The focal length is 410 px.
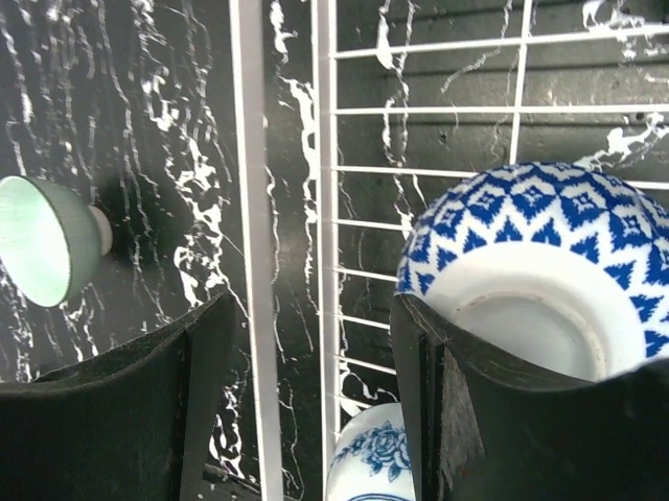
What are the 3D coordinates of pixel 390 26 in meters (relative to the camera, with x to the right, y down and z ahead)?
(0.030, -0.123, 0.220)

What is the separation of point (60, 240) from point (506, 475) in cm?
42.6

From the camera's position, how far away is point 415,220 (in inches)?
9.35

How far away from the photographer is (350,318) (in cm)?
25.5

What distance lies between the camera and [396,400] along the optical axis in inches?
10.75

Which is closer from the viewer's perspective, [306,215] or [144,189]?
[306,215]

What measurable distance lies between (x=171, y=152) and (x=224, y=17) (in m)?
0.106

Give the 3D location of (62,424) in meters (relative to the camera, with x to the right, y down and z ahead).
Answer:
(-0.035, 0.022, 0.052)

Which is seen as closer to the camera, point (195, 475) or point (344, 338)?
point (195, 475)

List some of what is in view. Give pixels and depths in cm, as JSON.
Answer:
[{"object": "zigzag bowl", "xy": [523, 240], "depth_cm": 12.2}]

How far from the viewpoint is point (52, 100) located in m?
0.373

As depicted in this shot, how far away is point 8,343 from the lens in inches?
21.24

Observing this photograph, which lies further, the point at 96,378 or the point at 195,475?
the point at 195,475

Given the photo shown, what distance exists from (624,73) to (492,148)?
61mm

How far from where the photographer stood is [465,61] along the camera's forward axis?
206 millimetres

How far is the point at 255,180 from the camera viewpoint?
0.513ft

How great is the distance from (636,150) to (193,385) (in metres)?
0.204

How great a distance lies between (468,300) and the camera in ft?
0.431
